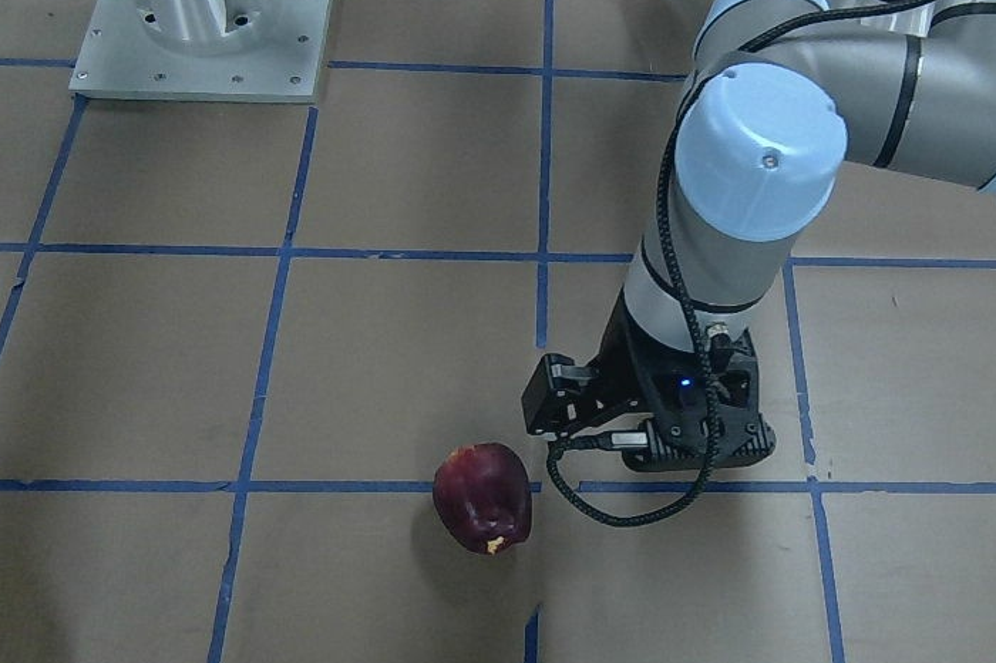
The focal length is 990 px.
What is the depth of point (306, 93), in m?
1.05
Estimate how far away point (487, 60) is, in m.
1.10
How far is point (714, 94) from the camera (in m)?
0.46
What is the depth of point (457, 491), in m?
0.77
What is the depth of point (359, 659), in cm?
77.5
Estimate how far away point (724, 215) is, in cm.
47.0
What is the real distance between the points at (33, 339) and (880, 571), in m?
0.78
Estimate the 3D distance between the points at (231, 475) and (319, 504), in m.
0.08
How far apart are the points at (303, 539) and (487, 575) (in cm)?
15.7
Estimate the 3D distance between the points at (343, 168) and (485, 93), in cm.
17.4
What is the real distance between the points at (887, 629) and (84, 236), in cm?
81.8
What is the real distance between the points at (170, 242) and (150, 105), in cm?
18.5
